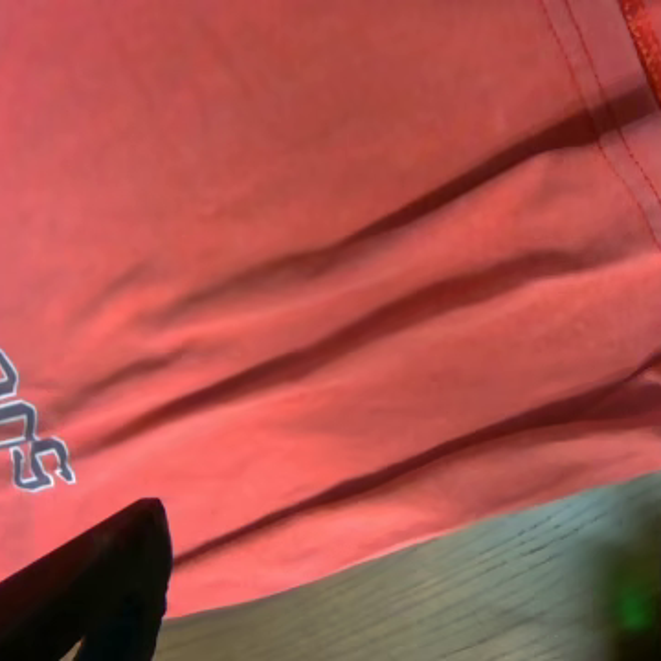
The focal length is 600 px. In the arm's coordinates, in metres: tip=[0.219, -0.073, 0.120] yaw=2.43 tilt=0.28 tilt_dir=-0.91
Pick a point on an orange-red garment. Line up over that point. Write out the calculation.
Orange-red garment: at (303, 267)
Spot straight below the gripper: (514, 294)
Error right in the picture: about -0.083 m
Error up in the picture: about 0.003 m
Picture right, in the arm's axes = (cos(yaw), sin(yaw)) = (cos(2.43), sin(2.43)) = (-0.757, 0.653)
Picture up, in the arm's axes = (-sin(yaw), cos(yaw)) = (-0.653, -0.757)
Move = error right * picture right + error up * picture up = -0.083 * (-0.757, 0.653) + 0.003 * (-0.653, -0.757) = (0.061, -0.056) m
New position = tip + move = (0.219, -0.073) + (0.061, -0.056) = (0.280, -0.129) m
Length of the move = sqrt(0.061^2 + (-0.056)^2) = 0.083 m
Lined up before the move (within 0.02 m)? 0.083 >= 0.02, so no
